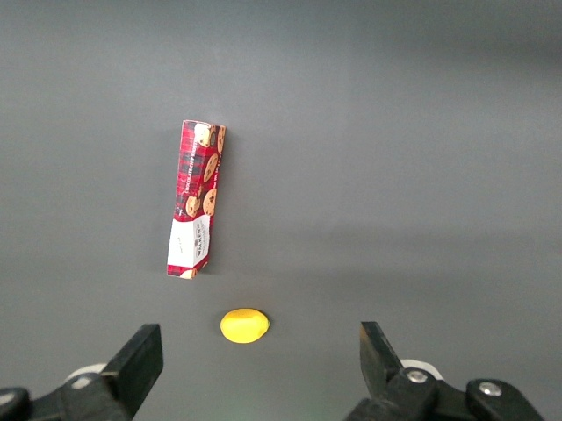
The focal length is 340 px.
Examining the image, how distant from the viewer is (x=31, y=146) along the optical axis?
1.772 ft

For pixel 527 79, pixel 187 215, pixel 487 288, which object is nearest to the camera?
pixel 187 215

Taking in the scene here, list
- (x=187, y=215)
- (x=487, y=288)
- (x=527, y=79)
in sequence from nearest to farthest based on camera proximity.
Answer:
(x=187, y=215)
(x=527, y=79)
(x=487, y=288)

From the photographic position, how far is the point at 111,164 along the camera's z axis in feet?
1.793

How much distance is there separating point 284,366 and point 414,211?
0.367 metres

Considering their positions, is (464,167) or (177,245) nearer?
(177,245)

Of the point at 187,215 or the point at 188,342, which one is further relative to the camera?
the point at 188,342

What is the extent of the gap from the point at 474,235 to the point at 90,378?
62.0cm

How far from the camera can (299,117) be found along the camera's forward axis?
53.8 cm

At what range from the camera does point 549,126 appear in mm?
548

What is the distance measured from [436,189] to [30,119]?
0.663 meters

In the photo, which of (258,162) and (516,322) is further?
(516,322)

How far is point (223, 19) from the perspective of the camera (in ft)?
1.661

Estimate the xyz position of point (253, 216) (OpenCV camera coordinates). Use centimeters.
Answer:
(-5.0, 0.2, 57.2)

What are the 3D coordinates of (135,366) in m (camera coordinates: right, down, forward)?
(-0.050, 0.052, 0.115)

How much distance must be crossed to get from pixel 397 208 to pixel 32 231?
2.016 feet

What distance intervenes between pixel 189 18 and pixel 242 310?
0.474 metres

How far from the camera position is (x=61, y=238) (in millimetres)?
571

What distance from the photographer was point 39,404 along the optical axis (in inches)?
3.73

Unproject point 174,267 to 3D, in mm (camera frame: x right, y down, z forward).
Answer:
(-162, 79, 506)

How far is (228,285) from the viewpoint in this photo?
0.596m

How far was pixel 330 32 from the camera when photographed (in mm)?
511

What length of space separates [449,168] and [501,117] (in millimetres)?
114
